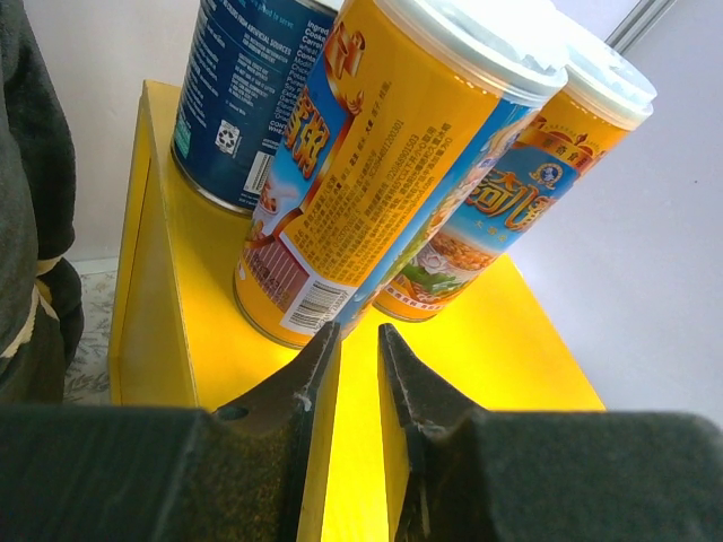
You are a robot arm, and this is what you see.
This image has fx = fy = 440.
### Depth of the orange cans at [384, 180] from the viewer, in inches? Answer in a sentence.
Relative to the camera, the orange cans at [384, 180] sits at a depth of 5.0 in.

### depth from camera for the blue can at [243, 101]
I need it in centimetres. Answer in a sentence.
The blue can at [243, 101] appears at a camera distance of 18.1 cm.

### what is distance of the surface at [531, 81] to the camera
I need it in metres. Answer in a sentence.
Looking through the camera, the surface at [531, 81] is about 0.109 m away.

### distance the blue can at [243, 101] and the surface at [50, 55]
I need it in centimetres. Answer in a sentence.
The Euclidean distance from the blue can at [243, 101] to the surface at [50, 55] measures 29.1 cm.

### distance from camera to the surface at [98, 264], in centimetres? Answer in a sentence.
Measured from the camera, the surface at [98, 264] is 55.3 cm away.

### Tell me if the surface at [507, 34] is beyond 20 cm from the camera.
No.

